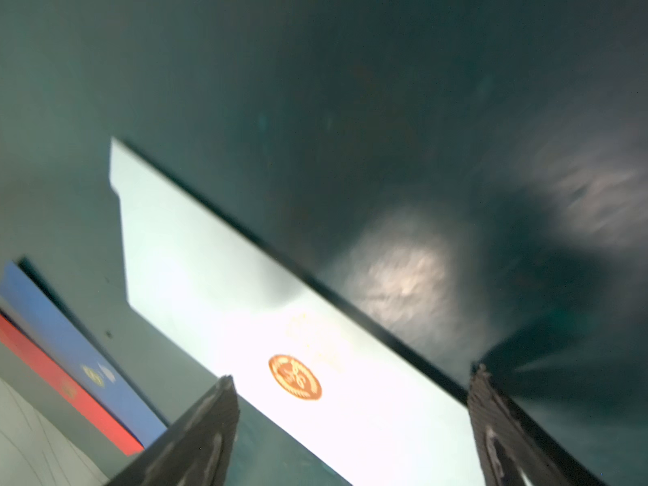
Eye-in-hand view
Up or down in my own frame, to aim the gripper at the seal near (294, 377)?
down

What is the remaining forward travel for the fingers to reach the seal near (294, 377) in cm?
3.2cm

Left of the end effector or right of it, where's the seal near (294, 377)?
left

